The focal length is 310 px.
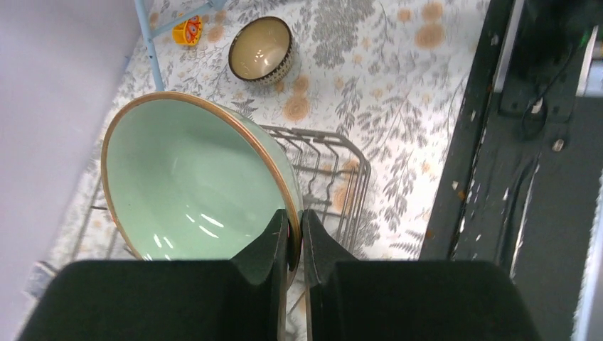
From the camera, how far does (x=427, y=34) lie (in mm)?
436

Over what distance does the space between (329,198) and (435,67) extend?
23.5 centimetres

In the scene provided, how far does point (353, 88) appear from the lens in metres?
0.463

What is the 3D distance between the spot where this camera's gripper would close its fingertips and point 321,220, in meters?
0.281

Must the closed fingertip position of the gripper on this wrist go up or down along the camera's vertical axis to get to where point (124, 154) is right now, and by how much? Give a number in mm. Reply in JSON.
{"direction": "up", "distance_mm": 29}

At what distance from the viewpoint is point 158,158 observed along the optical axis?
17.9cm

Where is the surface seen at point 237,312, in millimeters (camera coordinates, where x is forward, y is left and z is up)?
(36, 8, -17)

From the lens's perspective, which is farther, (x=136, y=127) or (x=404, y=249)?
(x=404, y=249)

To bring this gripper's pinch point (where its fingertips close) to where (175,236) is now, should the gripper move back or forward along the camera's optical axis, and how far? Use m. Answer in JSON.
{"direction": "forward", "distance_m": 0.042}

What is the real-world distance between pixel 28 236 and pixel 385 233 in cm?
70.4

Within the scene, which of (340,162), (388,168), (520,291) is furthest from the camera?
(340,162)

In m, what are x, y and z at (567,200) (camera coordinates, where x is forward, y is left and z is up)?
(0.327, -0.286, -0.029)

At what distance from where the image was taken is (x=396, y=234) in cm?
39.1

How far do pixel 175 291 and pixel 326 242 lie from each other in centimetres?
7.0

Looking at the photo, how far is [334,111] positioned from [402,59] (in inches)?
4.83

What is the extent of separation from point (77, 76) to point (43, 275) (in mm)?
416

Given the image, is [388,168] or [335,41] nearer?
[388,168]

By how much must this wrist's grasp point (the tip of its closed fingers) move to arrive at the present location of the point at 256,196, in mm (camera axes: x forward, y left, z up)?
(34, 26, 5)

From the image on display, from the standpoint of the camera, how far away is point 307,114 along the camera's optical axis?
1.584 feet

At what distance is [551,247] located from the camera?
0.323 meters

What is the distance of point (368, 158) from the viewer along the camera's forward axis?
0.429m

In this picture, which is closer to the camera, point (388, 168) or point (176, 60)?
point (388, 168)

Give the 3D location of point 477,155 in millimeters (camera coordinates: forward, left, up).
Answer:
(376, -216, 23)

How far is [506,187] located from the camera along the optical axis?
35.4 centimetres

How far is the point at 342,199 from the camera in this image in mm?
430

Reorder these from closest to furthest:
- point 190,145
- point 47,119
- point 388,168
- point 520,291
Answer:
point 190,145 → point 520,291 → point 388,168 → point 47,119

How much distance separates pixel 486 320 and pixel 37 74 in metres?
0.775
